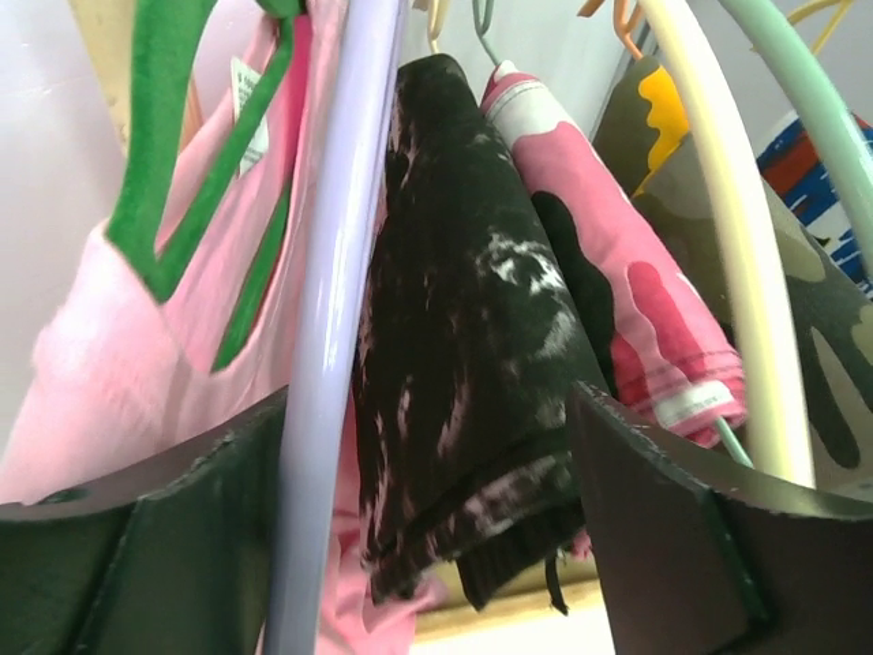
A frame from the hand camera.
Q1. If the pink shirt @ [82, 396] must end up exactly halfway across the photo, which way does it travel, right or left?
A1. right

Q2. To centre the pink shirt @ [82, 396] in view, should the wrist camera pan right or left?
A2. left

